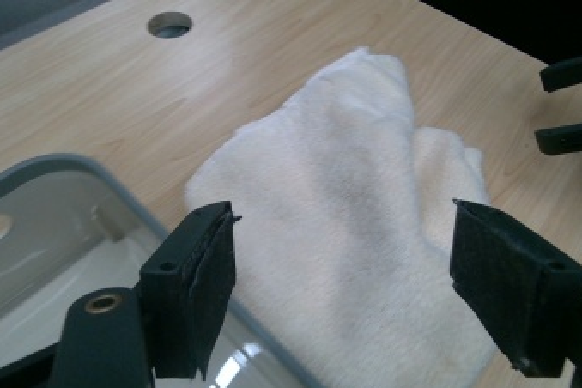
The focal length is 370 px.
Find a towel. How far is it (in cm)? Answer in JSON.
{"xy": [345, 258], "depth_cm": 27.4}
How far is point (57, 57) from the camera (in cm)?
38.0
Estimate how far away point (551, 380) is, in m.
0.248
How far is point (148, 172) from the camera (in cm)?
31.7
